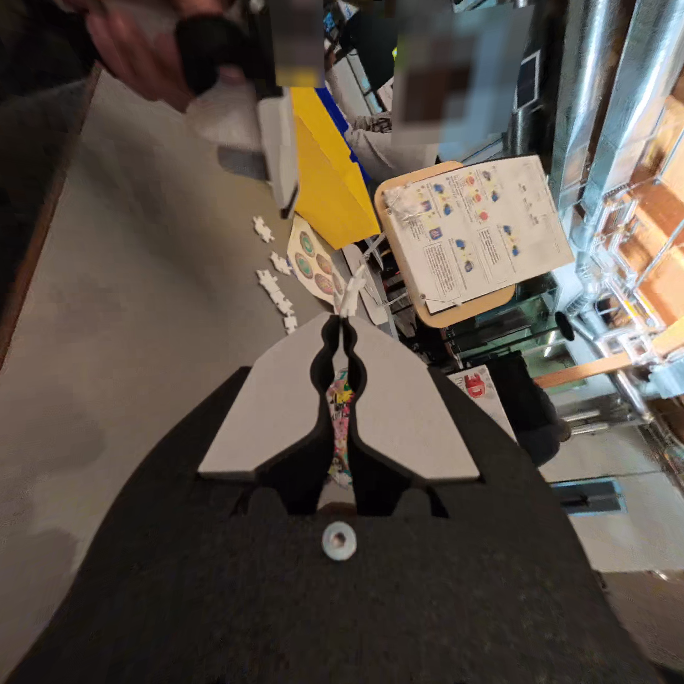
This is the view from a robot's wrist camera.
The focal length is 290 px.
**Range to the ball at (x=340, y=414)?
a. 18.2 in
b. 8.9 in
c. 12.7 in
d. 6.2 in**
c

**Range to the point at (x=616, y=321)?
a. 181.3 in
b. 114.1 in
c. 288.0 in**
a

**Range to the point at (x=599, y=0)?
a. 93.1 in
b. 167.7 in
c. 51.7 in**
a

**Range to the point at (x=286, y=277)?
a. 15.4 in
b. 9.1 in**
a

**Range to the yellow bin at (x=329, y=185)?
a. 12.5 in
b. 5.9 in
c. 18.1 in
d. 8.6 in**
c

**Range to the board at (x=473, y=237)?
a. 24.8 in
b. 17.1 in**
a

